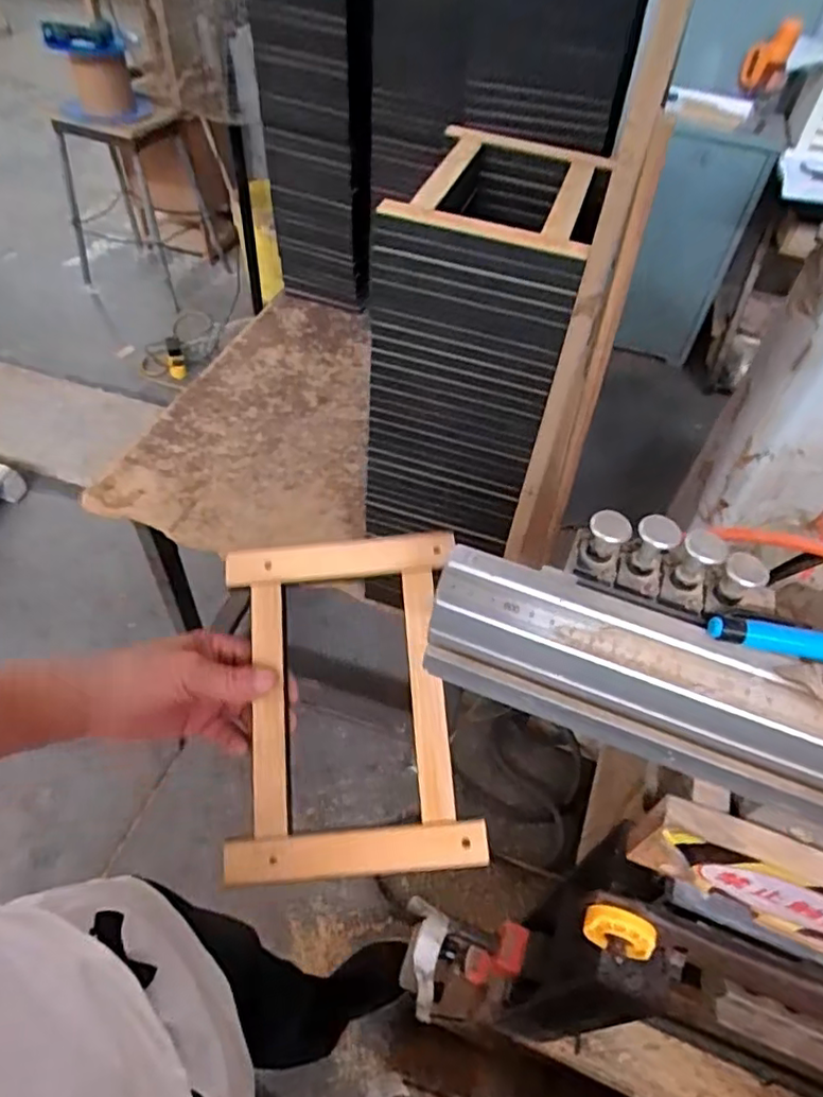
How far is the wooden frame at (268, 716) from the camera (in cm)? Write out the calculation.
Edge pixels: (355, 539), (355, 877)
Real size ≈ 24.9 cm
Apparent size = 877 - 539 = 338 px
Focal length ≈ 650 px
Depth = focal length * real size / apparent size = 650 * 24.9 / 338 = 47.9 cm
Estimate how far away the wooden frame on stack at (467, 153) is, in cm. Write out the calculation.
Edge pixels: (376, 206), (588, 256)
Real size ≈ 20.1 cm
Apparent size = sqrt((588 - 376)^2 + (256 - 206)^2) = 218 px
Depth = focal length * real size / apparent size = 650 * 20.1 / 218 = 59.9 cm
